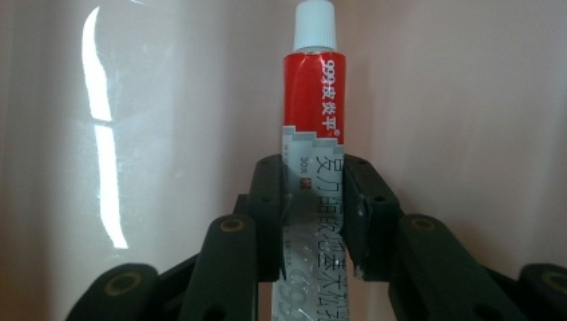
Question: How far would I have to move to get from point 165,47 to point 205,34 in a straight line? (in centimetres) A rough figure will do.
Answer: 2 centimetres.

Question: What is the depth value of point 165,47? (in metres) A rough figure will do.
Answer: 0.14 metres.

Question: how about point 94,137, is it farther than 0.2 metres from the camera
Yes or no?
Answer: No.

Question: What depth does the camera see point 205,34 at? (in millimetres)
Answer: 144 millimetres.

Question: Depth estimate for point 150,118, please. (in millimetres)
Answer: 142 millimetres.

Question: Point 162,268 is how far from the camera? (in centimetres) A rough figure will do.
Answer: 15 centimetres.

